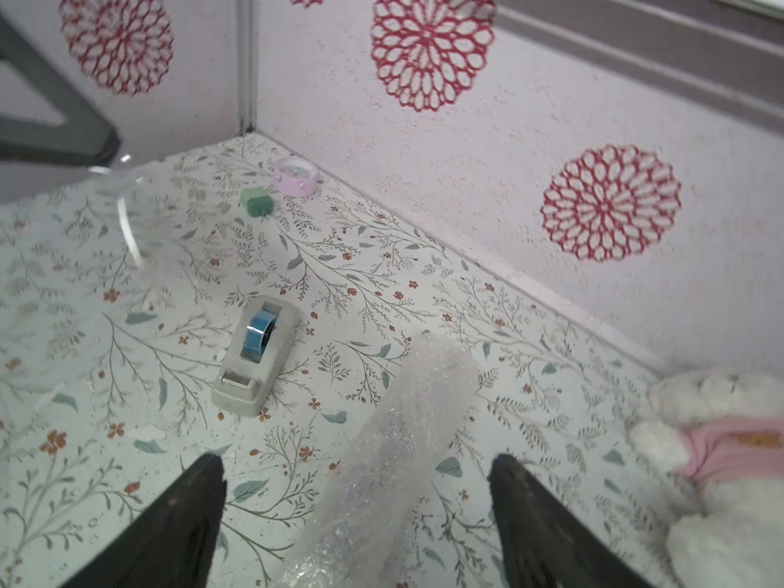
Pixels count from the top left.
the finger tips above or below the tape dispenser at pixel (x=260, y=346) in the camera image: below
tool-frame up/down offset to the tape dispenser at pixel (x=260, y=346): 12.1 cm down
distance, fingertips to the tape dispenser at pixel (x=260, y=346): 27.6 cm
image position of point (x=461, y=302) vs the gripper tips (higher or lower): higher
